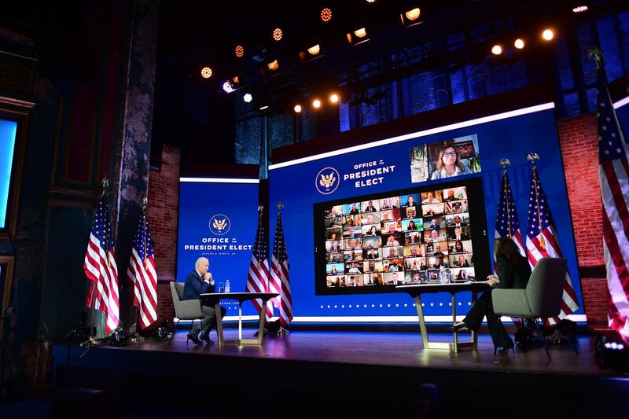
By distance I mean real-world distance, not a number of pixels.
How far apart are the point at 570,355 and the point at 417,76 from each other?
9.08 meters

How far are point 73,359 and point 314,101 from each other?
684 cm

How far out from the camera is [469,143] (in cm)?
763

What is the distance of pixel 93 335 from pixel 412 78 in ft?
31.3

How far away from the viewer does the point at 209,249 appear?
31.7ft

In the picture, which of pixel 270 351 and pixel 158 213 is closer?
pixel 270 351

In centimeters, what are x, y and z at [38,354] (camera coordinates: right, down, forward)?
(-375, 196, 588)

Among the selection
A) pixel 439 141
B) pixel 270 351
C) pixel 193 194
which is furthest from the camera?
pixel 193 194

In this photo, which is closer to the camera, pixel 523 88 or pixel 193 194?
pixel 523 88

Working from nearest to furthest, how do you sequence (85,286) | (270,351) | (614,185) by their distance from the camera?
(614,185), (270,351), (85,286)

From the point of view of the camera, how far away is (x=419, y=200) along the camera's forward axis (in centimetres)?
787

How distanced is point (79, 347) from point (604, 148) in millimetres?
6107

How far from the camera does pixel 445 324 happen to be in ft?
23.7

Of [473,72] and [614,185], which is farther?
[473,72]

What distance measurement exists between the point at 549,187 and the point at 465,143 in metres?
1.58

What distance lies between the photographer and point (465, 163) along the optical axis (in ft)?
24.9

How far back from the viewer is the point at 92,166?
21.8ft

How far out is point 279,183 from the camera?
9.71 m

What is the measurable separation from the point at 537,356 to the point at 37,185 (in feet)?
21.9

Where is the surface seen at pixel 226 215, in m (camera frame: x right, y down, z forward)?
(-2.03, 0.14, 9.92)

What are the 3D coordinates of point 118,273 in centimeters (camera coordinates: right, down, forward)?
(-301, 99, 665)

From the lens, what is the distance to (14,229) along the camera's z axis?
6023mm

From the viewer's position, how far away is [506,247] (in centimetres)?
421
